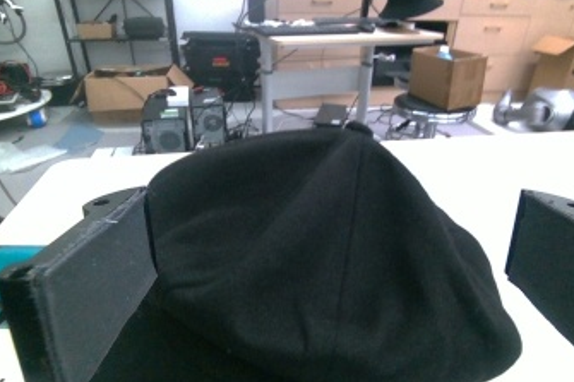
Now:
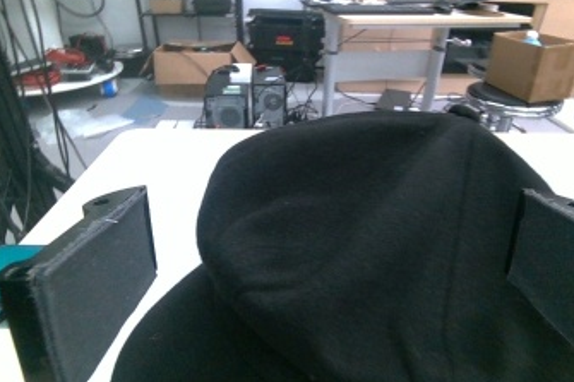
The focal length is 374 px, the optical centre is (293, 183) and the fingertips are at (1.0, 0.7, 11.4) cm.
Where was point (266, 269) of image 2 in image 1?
[190, 271]
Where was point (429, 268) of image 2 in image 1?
[327, 256]
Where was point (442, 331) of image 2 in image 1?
[338, 304]
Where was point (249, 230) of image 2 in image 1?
[175, 241]
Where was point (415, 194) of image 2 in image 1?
[312, 197]
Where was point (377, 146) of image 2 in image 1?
[288, 162]
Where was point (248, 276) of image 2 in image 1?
[174, 277]
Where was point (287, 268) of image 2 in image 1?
[208, 268]
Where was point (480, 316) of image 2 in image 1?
[368, 290]
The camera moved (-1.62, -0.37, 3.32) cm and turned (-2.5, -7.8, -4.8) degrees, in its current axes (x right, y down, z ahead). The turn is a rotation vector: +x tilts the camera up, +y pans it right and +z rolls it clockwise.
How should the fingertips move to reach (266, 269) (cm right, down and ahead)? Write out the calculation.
Same point in image 1: (190, 271)
Lens distortion: small
Corrected for the turn = (190, 271) rotated by (2.5, 7.8, 4.8) degrees = (238, 245)
Disparity in x = 238 - 266 = -28 px
Pixels from centre = 238 - 293 = -55 px
Depth = (focal length * move right - pixels from centre * move ahead) / disparity = (374 * (-1.62) - (-55) * 3.32) / (-28) = (-605.88 - (-182.6)) / (-28) = -423.28 / (-28) = 15.1 cm
Right of the camera = (x - centre x) * depth / focal length = (266 - 293) * 15.1 / 374 = -1.1 cm
Down from the camera = (y - centre y) * depth / focal length = (269 - 183) * 15.1 / 374 = 3.5 cm
From the fingertips = (right, down, depth) - fingertips = (-1.1, 3.5, 15.1) - (1.0, 0.7, 11.4) = (-2.1, 2.8, 3.7) cm
If I closed now, would that point be between the fingertips? no
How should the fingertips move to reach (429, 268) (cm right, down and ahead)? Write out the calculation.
Same point in image 1: (327, 256)
Lens distortion: small
Corrected for the turn = (327, 256) rotated by (2.5, 7.8, 4.8) degrees = (373, 245)
Disparity in x = 373 - 429 = -56 px
Pixels from centre = 373 - 293 = 80 px
Depth = (focal length * move right - pixels from centre * move ahead) / disparity = (374 * (-1.62) - 80 * 3.32) / (-56) = (-605.88 - 265.6) / (-56) = -871.48 / (-56) = 15.6 cm
Right of the camera = (x - centre x) * depth / focal length = (429 - 293) * 15.6 / 374 = 5.7 cm
Down from the camera = (y - centre y) * depth / focal length = (268 - 183) * 15.6 / 374 = 3.5 cm
From the fingertips = (right, down, depth) - fingertips = (5.7, 3.5, 15.6) - (1.0, 0.7, 11.4) = (4.7, 2.8, 4.2) cm
If I closed now, would that point be between the fingertips? no
